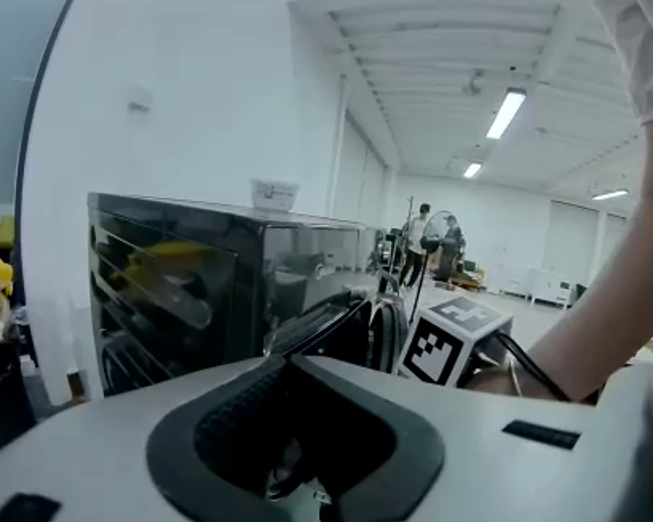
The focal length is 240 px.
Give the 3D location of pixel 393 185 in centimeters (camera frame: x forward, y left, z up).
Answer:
(508.4, -149.4, 160.5)

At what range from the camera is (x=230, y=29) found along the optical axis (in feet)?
2.81

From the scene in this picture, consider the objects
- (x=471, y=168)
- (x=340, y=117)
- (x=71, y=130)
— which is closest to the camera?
(x=71, y=130)

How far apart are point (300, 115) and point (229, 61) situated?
80.2cm

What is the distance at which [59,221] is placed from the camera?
1.642ft

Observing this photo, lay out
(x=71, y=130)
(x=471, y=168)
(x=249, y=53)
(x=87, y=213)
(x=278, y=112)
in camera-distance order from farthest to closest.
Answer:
(x=471, y=168)
(x=278, y=112)
(x=249, y=53)
(x=87, y=213)
(x=71, y=130)

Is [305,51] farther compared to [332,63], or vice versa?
[332,63]

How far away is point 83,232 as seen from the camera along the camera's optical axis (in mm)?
595

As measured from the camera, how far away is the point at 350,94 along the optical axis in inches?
100.94

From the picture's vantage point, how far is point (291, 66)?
1.39m

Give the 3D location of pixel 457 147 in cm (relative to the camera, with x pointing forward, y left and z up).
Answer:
(401.1, -249.6, 202.0)

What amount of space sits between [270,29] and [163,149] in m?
1.11

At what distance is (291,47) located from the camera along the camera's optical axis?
132.2 centimetres

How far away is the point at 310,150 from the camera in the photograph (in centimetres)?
193.9

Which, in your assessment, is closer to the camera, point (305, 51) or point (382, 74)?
point (305, 51)

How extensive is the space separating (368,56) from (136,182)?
2739mm

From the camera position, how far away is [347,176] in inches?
124.62

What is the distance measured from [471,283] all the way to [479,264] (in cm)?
84.4

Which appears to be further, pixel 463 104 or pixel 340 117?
pixel 463 104

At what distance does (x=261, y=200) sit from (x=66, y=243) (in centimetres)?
73.0

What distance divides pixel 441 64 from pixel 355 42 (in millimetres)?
978

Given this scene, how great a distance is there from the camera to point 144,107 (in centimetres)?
65.7

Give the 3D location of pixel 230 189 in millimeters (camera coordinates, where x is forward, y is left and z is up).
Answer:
(1240, 537, 407)
